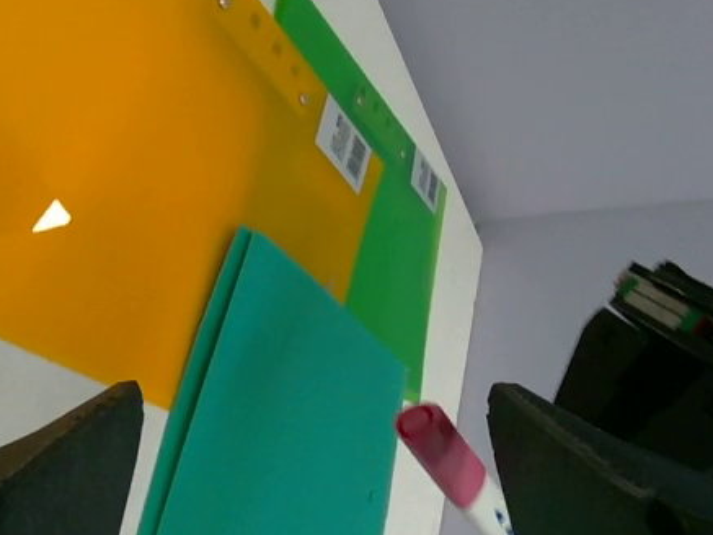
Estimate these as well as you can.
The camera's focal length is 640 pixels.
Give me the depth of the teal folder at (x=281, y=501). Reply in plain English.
The photo places the teal folder at (x=281, y=501) at a depth of 38.7 centimetres.
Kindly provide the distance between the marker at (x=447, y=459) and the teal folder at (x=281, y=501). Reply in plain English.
The direct distance between the marker at (x=447, y=459) and the teal folder at (x=281, y=501) works out to 25.7 centimetres.
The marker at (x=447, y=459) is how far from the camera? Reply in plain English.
The camera is separated from the marker at (x=447, y=459) by 15.9 centimetres.
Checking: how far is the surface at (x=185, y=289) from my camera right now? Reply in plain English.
The range from the camera to the surface at (x=185, y=289) is 33.3 centimetres.
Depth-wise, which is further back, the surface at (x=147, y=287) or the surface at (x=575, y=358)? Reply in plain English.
Looking at the surface at (x=147, y=287) and the surface at (x=575, y=358), the one further back is the surface at (x=147, y=287).
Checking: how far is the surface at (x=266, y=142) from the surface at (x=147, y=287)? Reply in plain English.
The direct distance between the surface at (x=266, y=142) and the surface at (x=147, y=287) works out to 13.6 centimetres.
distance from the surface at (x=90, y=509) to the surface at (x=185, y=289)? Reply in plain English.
distance from the surface at (x=90, y=509) to the surface at (x=185, y=289) is roughly 22.8 centimetres
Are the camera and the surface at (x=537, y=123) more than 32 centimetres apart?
yes
